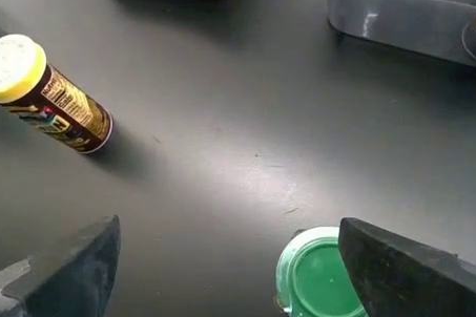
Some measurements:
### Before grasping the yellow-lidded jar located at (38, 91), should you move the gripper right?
No.

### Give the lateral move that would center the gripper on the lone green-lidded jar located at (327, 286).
Right by 4.1 cm.

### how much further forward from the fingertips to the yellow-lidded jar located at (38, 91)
About 14.6 cm.

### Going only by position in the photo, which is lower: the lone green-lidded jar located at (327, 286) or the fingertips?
The lone green-lidded jar located at (327, 286).

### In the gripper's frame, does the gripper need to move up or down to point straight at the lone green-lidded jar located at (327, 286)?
Down.

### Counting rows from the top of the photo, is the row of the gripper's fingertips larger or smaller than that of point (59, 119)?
Larger.

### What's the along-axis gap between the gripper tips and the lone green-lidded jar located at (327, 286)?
About 1.6 cm.

